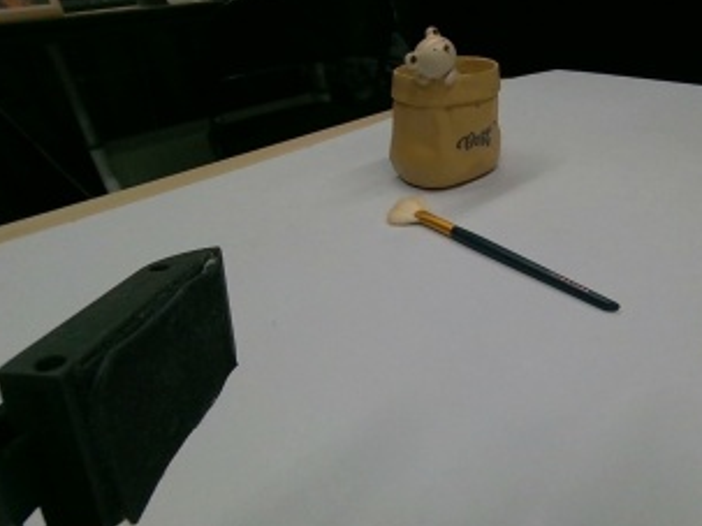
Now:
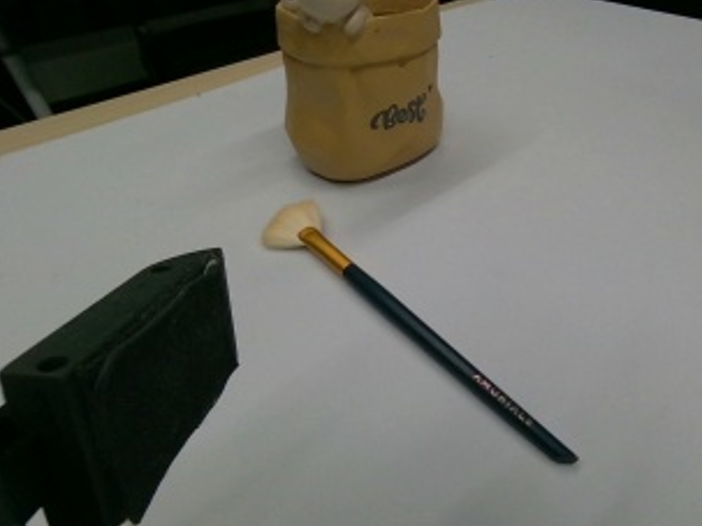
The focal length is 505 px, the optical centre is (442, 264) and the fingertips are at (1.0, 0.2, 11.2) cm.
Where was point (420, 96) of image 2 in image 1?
[488, 127]
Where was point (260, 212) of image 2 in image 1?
[380, 205]
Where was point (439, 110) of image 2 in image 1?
[498, 140]
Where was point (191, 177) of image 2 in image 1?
[323, 191]
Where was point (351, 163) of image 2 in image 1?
[442, 173]
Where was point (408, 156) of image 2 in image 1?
[479, 171]
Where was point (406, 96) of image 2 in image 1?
[480, 126]
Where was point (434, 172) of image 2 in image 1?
[497, 182]
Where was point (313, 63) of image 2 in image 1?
[421, 105]
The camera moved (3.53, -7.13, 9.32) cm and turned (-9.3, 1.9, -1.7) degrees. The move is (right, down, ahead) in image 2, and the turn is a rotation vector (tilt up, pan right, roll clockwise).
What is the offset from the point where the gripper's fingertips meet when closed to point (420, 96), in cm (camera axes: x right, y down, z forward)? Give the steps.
Match in image 1: (488, 127)
Lens distortion: small
Without the rotation = (488, 127) rotated by (9.3, -1.9, 1.7) degrees = (479, 36)
Shift in y = 36 − 96 = -60 px
Pixels from centre = 36 − 264 = -228 px
Depth = (focal length × move down − pixels from centre × move ahead) / shift = (505 × (-7.13) − (-228) × 9.32) / (-60) = (-3600.65 − (-2124.96)) / (-60) = -1475.69 / (-60) = 24.6 cm
Right of the camera = (x − centre x) × depth / focal length = (420 − 442) × 24.6 / 505 = -1.1 cm
Down from the camera = (y − centre y) × depth / focal length = (96 − 264) × 24.6 / 505 = -8.2 cm
Offset = (right, down, depth) − fingertips = (-1.1, -8.2, 24.6) − (1.0, 0.2, 11.2) = (-2.1, -8.4, 13.4) cm
Would closing now pinch that exact spot? no
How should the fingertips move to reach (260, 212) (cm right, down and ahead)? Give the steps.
Match in image 1: (380, 205)
Lens distortion: small
Without the rotation = (380, 205) rotated by (9.3, -1.9, 1.7) degrees = (364, 117)
Shift in x = 364 − 260 = 104 px
Pixels from centre = 364 − 442 = -78 px
Depth = (focal length × move right − pixels from centre × move ahead) / shift = (505 × 3.53 − (-78) × 9.32) / 104 = (1782.65 − (-726.96)) / 104 = 2509.61 / 104 = 24.1 cm
Right of the camera = (x − centre x) × depth / focal length = (260 − 442) × 24.1 / 505 = -8.7 cm
Down from the camera = (y − centre y) × depth / focal length = (212 − 264) × 24.1 / 505 = -2.5 cm
Offset = (right, down, depth) − fingertips = (-8.7, -2.5, 24.1) − (1.0, 0.2, 11.2) = (-9.7, -2.7, 12.9) cm
Would closing now pinch that exact spot? no
